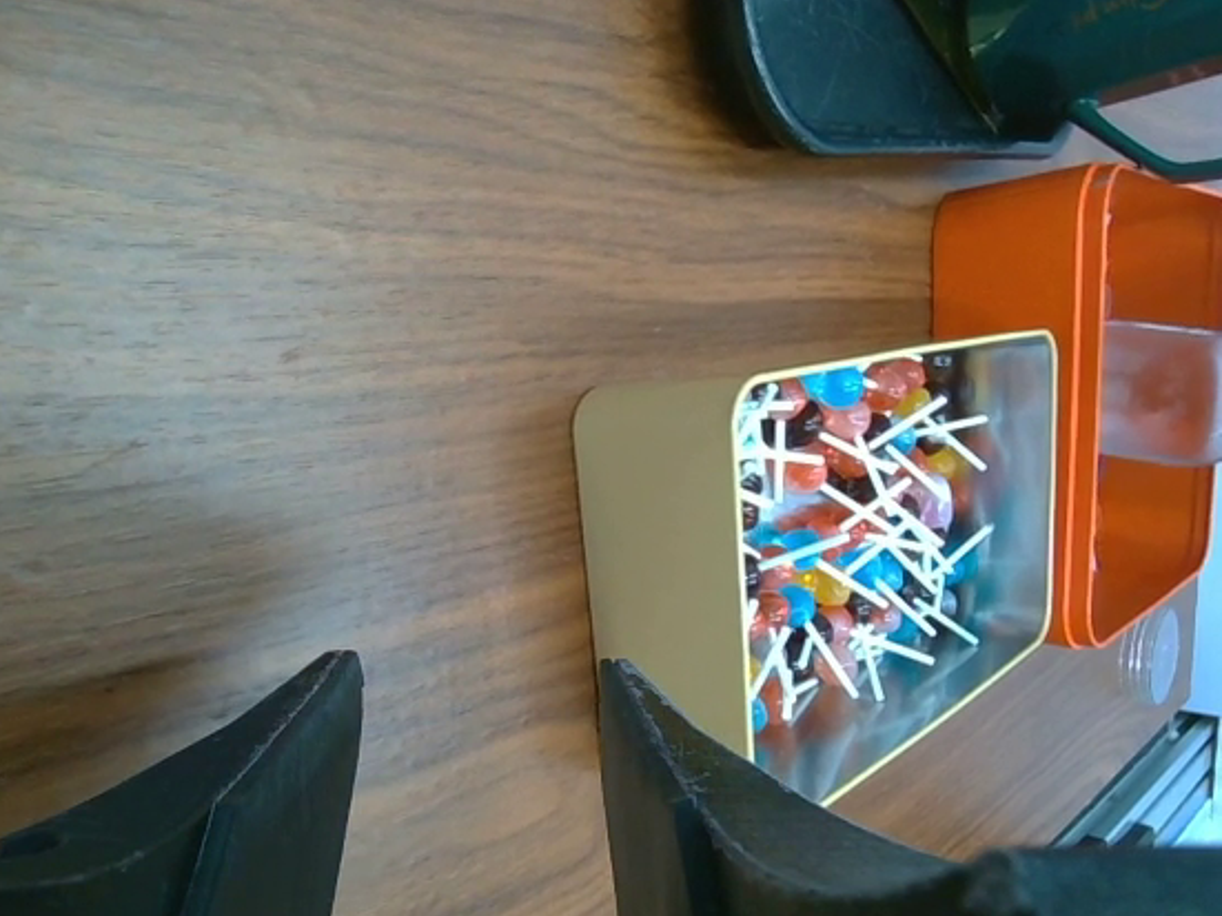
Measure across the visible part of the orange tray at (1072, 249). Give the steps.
True span ≈ 17.6 cm
Edge pixels: (1077, 169), (1077, 646)
Span in the image = 646 - 169 = 477 px
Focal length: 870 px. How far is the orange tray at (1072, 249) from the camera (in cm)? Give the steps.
Distance = focal length · true span / span in the image = 870 · 17.6 / 477 = 32.1 cm
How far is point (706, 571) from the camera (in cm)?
19.9
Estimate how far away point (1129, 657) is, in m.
0.560
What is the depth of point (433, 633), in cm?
20.1
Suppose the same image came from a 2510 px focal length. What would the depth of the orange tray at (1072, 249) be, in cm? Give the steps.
Distance = focal length · true span / span in the image = 2510 · 17.6 / 477 = 92.6 cm
